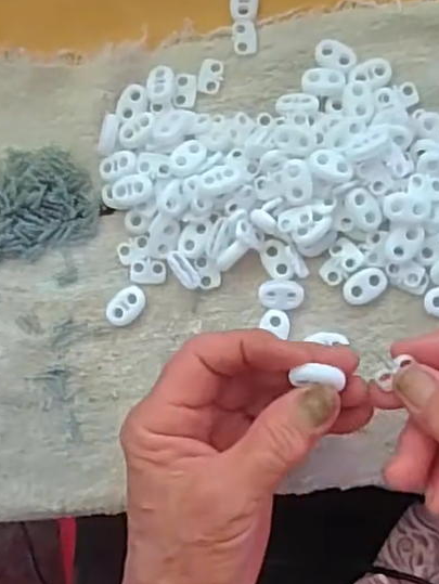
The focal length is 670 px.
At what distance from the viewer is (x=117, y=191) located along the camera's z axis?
0.34 meters

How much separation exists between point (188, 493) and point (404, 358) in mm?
103

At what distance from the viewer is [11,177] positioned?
1.169 ft

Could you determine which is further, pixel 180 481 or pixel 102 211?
pixel 102 211

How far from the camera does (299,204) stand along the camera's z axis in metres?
0.33

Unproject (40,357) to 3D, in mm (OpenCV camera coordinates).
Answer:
(-95, 34, 359)

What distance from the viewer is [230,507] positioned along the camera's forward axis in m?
0.26

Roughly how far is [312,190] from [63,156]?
135 millimetres

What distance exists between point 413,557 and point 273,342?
190 millimetres

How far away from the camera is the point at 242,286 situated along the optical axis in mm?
351

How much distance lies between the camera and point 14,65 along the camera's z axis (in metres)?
0.36

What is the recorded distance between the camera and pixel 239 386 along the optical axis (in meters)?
0.30

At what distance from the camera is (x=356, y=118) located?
1.086 ft

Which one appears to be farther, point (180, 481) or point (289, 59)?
point (289, 59)

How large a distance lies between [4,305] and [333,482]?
0.640 ft

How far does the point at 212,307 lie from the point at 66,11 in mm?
186

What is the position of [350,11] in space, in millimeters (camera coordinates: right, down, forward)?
(69, -148, 347)

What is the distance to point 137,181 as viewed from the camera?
13.42 inches

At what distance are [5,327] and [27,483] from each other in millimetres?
82

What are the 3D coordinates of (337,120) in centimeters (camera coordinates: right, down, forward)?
(5.9, -8.6, 33.4)

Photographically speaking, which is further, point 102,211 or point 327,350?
point 102,211
